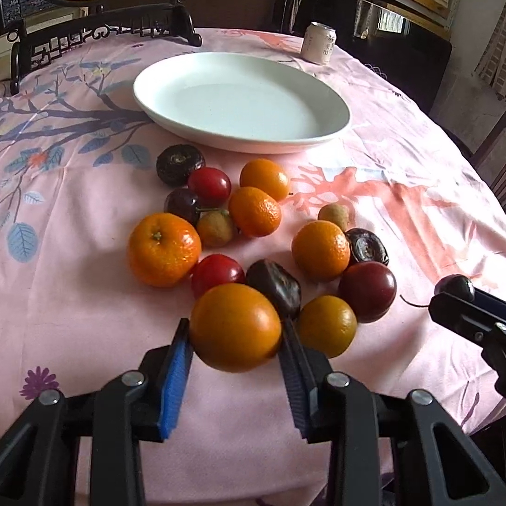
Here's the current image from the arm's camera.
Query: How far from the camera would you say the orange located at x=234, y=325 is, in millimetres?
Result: about 100 millimetres
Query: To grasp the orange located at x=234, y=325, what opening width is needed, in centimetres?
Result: about 3.5 centimetres
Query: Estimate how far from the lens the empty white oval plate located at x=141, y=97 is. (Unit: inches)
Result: about 10.0 inches
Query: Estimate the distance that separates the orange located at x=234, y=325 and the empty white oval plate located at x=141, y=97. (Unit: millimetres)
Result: about 261 millimetres
